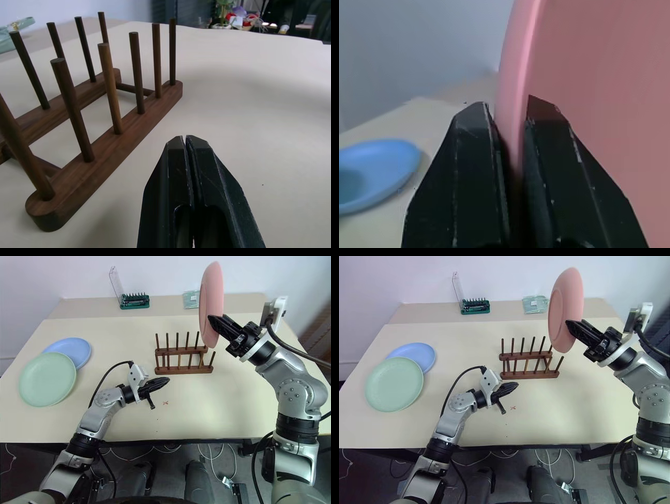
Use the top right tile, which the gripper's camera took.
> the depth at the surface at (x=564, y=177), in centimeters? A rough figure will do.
7 centimeters.
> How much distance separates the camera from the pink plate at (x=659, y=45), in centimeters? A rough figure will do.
15 centimeters.
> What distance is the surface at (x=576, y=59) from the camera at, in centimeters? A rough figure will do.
12 centimeters.
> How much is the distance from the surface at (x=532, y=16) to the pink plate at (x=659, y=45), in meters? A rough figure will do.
0.09 meters.
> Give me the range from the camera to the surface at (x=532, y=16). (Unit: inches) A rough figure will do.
3 inches.
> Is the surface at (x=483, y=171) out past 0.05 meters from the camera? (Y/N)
Y.
